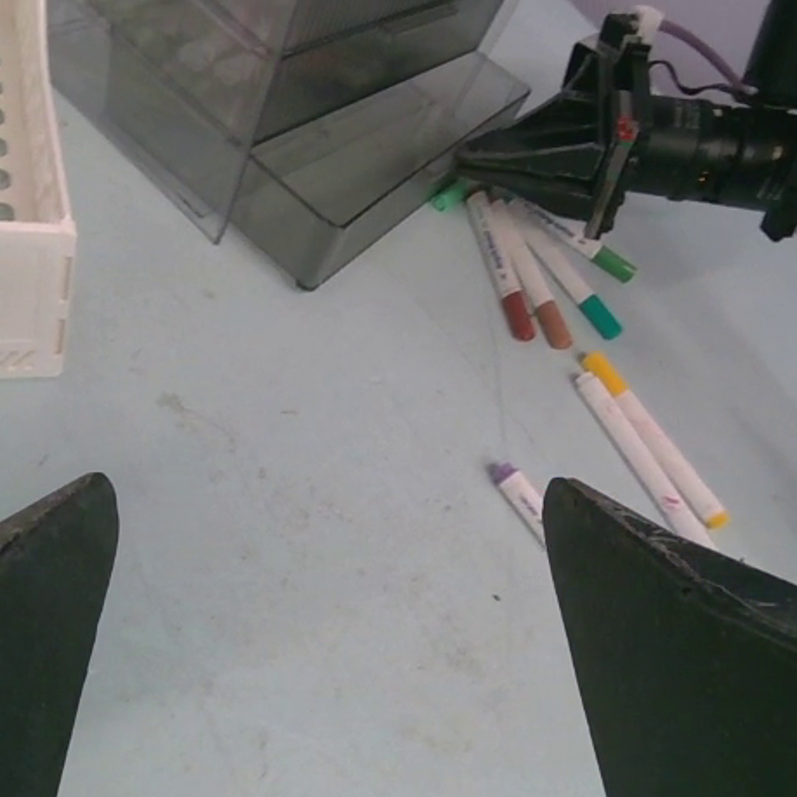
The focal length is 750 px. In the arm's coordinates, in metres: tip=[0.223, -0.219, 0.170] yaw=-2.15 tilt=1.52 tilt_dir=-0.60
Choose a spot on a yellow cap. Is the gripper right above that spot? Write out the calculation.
Yellow cap: pixel (592, 362)
Where the gripper would land: (174, 703)
Error right in the image ≈ 0.225 m
Error up in the image ≈ 0.214 m
Image right, in the arm's axes = (cos(yaw), sin(yaw)) = (cos(-2.15), sin(-2.15)) = (-0.547, -0.837)
Image up, in the arm's axes = (-sin(yaw), cos(yaw)) = (0.837, -0.547)
Move = error right × image right + error up × image up = 0.225 × (-0.547, -0.837) + 0.214 × (0.837, -0.547) = (0.056, -0.305) m
New position = tip + move = (0.223, -0.219) + (0.056, -0.305) = (0.279, -0.524) m
Distance to move = √(0.056² + (-0.305)²) = 0.310 m
Lined up (within 0.02 m)? 0.310 ≥ 0.02, so no
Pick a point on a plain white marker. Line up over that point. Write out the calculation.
Plain white marker: pixel (639, 457)
Where the gripper would land: (174, 703)
Error right in the image ≈ 0.242 m
Error up in the image ≈ 0.150 m
Image right, in the arm's axes = (cos(yaw), sin(yaw)) = (cos(-2.15), sin(-2.15)) = (-0.547, -0.837)
Image up, in the arm's axes = (-sin(yaw), cos(yaw)) = (0.837, -0.547)
Move = error right × image right + error up × image up = 0.242 × (-0.547, -0.837) + 0.150 × (0.837, -0.547) = (-0.007, -0.285) m
New position = tip + move = (0.223, -0.219) + (-0.007, -0.285) = (0.216, -0.504) m
Distance to move = √((-0.007)² + (-0.285)²) = 0.285 m
Lined up before moving (within 0.02 m)? 0.285 ≥ 0.02, so no
